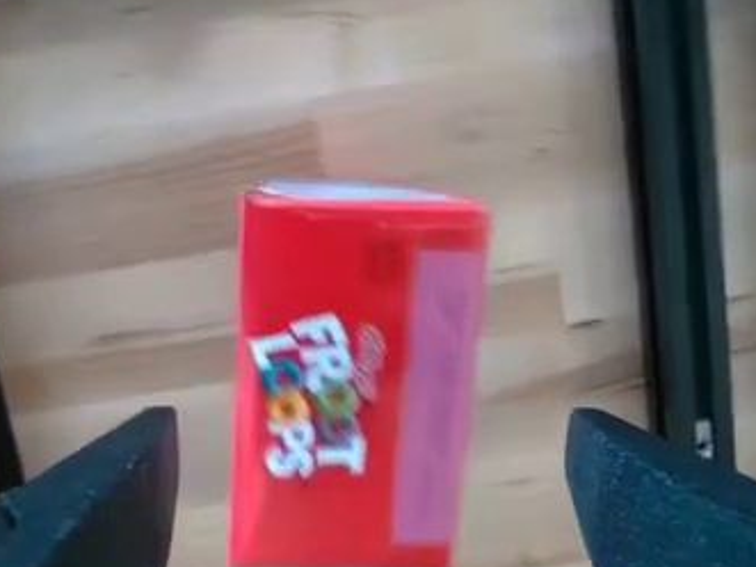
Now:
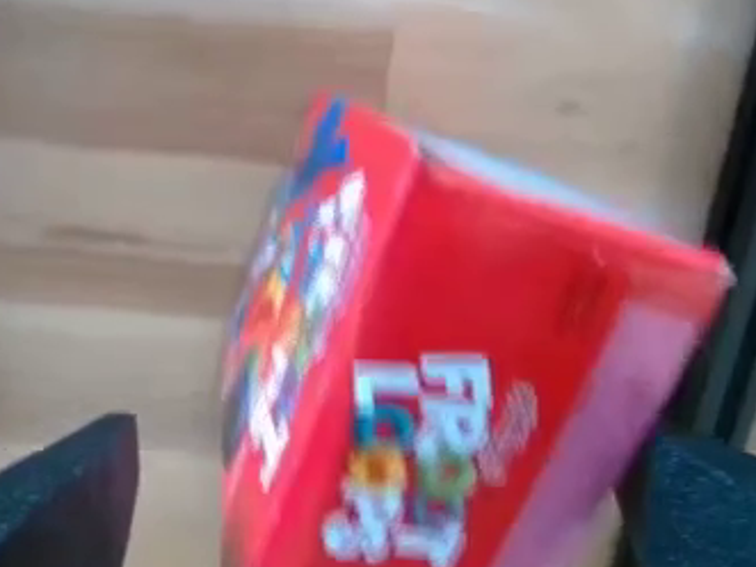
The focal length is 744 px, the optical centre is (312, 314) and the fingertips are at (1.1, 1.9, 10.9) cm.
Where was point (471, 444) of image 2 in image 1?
[345, 374]
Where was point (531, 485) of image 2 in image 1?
[399, 394]
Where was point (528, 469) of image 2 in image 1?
[392, 382]
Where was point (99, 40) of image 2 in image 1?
[101, 189]
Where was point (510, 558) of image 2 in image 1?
[408, 454]
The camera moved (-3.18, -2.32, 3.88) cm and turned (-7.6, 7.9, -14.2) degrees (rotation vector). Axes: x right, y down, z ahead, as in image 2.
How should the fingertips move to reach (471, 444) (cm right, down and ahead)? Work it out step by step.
Same point in image 1: (345, 374)
Lens distortion: small
Without the rotation = (345, 374) rotated by (7.6, -7.9, 14.2) degrees = (240, 270)
Disparity in x = 240 − 471 = -231 px
Pixels from centre = 240 − 312 = -72 px
Depth = (focal length × move right − pixels from centre × move ahead) / disparity = (744 × (-3.18) − (-72) × 3.88) / (-231) = (-2365.92 − (-279.36)) / (-231) = -2086.56 / (-231) = 9.0 cm
Right of the camera = (x − centre x) × depth / focal length = (471 − 312) × 9.0 / 744 = 1.9 cm
Down from the camera = (y − centre y) × depth / focal length = (444 − 314) × 9.0 / 744 = 1.6 cm
Offset = (right, down, depth) − fingertips = (1.9, 1.6, 9.0) − (1.1, 1.9, 10.9) = (0.8, -0.3, -1.9) cm
Between the fingers? yes
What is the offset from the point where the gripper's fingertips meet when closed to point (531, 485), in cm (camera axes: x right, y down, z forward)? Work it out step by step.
Same point in image 1: (399, 394)
Lens distortion: small
Without the rotation = (399, 394) rotated by (7.6, -7.9, 14.2) degrees = (287, 302)
Disparity in x = 287 − 531 = -244 px
Pixels from centre = 287 − 312 = -25 px
Depth = (focal length × move right − pixels from centre × move ahead) / disparity = (744 × (-3.18) − (-25) × 3.88) / (-244) = (-2365.92 − (-97)) / (-244) = -2268.92 / (-244) = 9.3 cm
Right of the camera = (x − centre x) × depth / focal length = (531 − 312) × 9.3 / 744 = 2.7 cm
Down from the camera = (y − centre y) × depth / focal length = (485 − 314) × 9.3 / 744 = 2.1 cm
Offset = (right, down, depth) − fingertips = (2.7, 2.1, 9.3) − (1.1, 1.9, 10.9) = (1.6, 0.2, -1.6) cm
Between the fingers? yes
